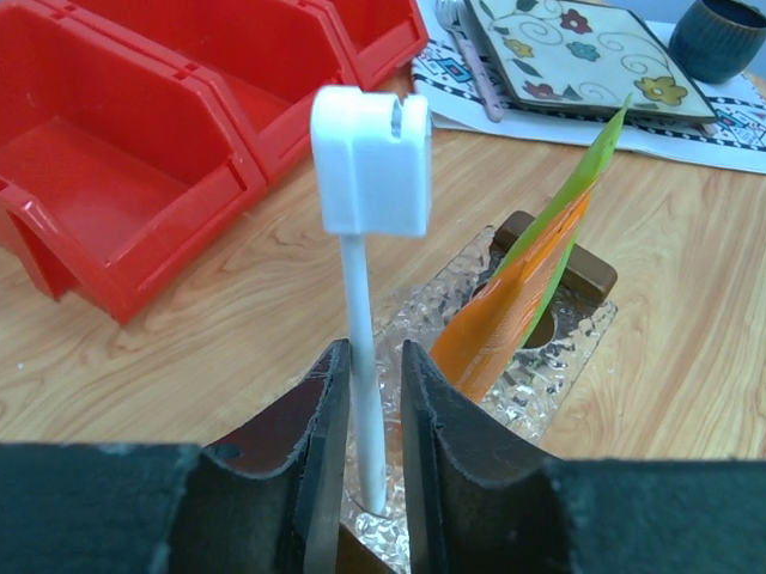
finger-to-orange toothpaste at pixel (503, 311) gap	0.038 m
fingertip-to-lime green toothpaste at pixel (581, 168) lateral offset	0.067 m right
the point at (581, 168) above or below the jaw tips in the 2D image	above
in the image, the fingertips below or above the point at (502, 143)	below
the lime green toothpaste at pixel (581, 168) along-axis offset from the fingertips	0.056 m
